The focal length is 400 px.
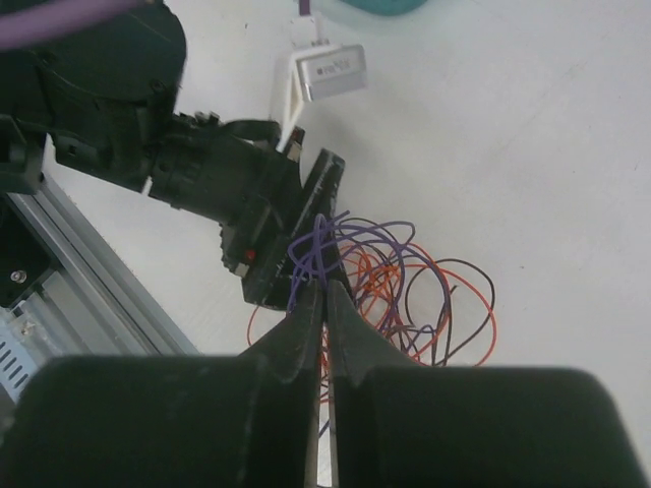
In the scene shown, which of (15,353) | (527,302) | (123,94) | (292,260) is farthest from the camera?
(15,353)

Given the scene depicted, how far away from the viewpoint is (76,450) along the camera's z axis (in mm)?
29

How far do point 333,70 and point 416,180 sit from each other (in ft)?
0.581

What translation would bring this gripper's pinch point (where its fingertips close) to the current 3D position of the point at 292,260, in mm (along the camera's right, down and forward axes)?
(-21, -8, 88)

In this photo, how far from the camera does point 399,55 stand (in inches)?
16.33

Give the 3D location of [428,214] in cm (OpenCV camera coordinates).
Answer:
(9.2, -2.9, 37.3)

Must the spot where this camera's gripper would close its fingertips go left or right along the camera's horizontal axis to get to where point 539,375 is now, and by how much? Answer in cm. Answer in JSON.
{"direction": "right", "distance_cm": 1.9}

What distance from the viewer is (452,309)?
0.352m

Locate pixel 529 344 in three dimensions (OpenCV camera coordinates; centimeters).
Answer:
(17.0, 8.5, 33.8)

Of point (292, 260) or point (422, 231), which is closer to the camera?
point (292, 260)

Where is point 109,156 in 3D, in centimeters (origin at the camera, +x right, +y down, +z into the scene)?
(-11.5, -4.6, 20.3)

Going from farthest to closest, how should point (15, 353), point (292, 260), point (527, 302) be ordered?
point (15, 353)
point (527, 302)
point (292, 260)

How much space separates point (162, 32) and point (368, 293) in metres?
0.259

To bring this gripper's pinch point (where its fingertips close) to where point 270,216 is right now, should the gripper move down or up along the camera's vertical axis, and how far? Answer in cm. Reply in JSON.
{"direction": "up", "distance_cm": 3.4}

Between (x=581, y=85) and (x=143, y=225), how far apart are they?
457 mm

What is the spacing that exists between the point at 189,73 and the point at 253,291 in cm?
31.9

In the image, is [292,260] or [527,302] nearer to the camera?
[292,260]

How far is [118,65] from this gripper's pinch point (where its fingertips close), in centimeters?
12.6

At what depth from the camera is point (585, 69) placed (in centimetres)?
38.9

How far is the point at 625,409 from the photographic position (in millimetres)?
319

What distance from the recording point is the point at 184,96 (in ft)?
1.416

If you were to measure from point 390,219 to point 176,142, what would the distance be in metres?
0.216

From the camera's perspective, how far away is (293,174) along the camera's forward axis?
0.779ft

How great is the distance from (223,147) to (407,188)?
206 mm

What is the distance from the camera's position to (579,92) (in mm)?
385

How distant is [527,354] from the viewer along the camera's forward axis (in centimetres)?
33.6
